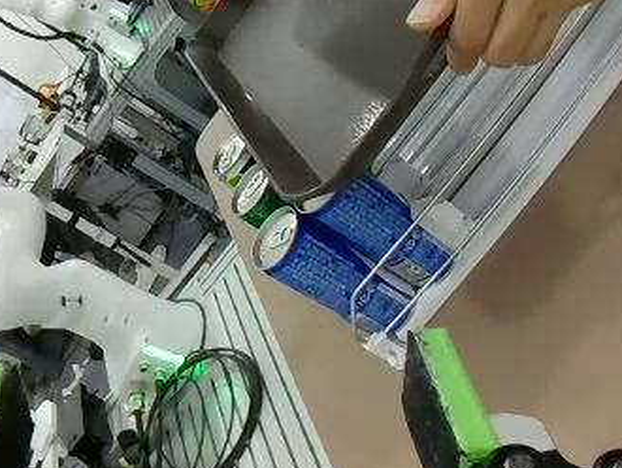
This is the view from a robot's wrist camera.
is the spot at pixel (434, 144) further away than 1 m from cam
Format: JSON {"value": false}
Please tell me the depth of the spot at pixel (517, 355) as seen from the camera. I need it in meters. No need to be exact. Format: JSON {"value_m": 0.5}
Which of these is closer to the viewer: the spot at pixel (80, 195) or the spot at pixel (74, 25)? Format: JSON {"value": "spot at pixel (74, 25)"}
The spot at pixel (17, 100) or the spot at pixel (500, 378), which one's closer? Format: JSON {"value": "spot at pixel (500, 378)"}
Roughly how far is the spot at pixel (17, 100) from the spot at pixel (74, 25) in the actual scene, in meters? No need to be exact. Format: JSON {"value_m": 0.4}
At what distance from the camera does the spot at pixel (93, 17) appear, in meters? No need to be exact. Format: JSON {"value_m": 2.6}
